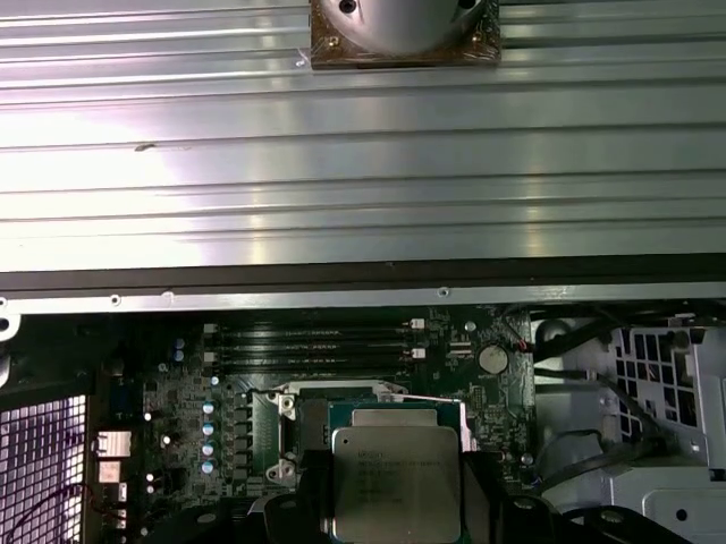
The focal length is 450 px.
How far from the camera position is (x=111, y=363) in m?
0.308

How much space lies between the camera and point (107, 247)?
37.5cm

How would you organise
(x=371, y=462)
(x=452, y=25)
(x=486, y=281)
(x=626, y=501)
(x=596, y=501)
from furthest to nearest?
(x=452, y=25), (x=596, y=501), (x=626, y=501), (x=486, y=281), (x=371, y=462)

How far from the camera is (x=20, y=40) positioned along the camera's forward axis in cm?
40.1

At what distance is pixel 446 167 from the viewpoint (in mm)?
371

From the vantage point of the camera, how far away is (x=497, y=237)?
1.190 feet

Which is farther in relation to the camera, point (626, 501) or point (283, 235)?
point (283, 235)

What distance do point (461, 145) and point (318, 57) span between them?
0.143m

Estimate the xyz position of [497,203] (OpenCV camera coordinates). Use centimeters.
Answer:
(11.0, -6.1, 36.6)

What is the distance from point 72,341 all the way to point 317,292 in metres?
0.155

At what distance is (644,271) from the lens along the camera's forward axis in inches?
7.17

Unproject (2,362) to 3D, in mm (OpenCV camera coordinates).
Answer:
(-164, 38, 202)

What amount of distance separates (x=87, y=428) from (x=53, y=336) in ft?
0.332

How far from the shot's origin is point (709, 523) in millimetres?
232

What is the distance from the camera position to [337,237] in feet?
1.210

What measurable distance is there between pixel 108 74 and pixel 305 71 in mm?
176

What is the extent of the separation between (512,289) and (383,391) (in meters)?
0.165

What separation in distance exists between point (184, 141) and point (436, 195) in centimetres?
22.0

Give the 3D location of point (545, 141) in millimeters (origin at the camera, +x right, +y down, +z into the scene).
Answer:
(151, -114, 369)

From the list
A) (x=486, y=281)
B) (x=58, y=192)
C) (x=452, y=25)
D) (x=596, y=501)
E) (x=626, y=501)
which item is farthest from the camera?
(x=58, y=192)

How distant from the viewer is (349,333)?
12.96 inches

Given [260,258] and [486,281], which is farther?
[260,258]
